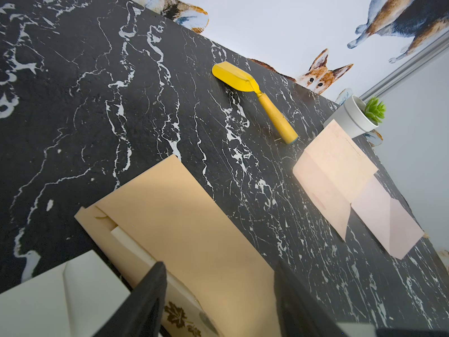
Would shifting the gripper to the left, as the camera sees it, shrink its sideways misalignment with the white envelope seen at x=67, y=302?
Answer:
yes
In a swap of the brown envelope seen at x=162, y=207 and the white envelope seen at x=67, y=302, is the white envelope seen at x=67, y=302's trip across the image toward the left or right?
Answer:
right
Does the yellow shovel fail to be nearer the lens than the brown envelope seen at x=162, y=207?
Answer:
yes
If someone said the yellow shovel is nearer the camera than the brown envelope seen at x=162, y=207, would they be right or wrong?
Answer:
wrong
